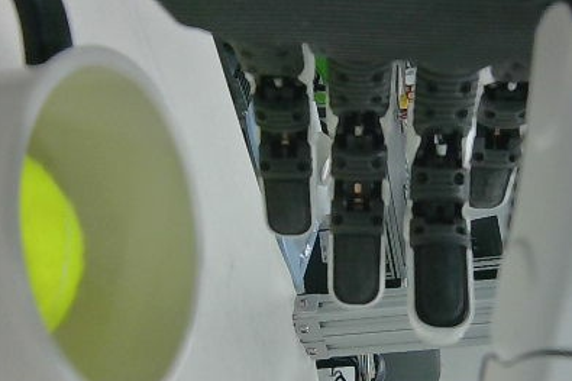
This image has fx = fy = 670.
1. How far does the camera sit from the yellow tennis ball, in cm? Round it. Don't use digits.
sixteen centimetres
